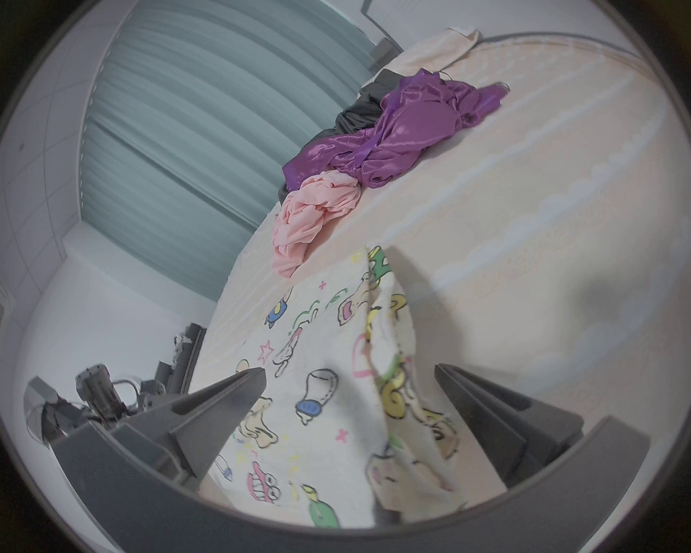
| the spot at (x=195, y=165)/the spot at (x=183, y=207) closer to camera | The spot at (x=195, y=165) |
| the spot at (x=183, y=207) / the spot at (x=209, y=140) distance | 72.0 cm |
| depth at the spot at (x=258, y=125) | 103.2 cm |
| range delta the spot at (x=304, y=132) minus the spot at (x=256, y=312) | 73.3 cm |
| viewer distance to the spot at (x=209, y=140) | 102.2 cm |
| camera depth of the spot at (x=243, y=174) | 128.2 cm |
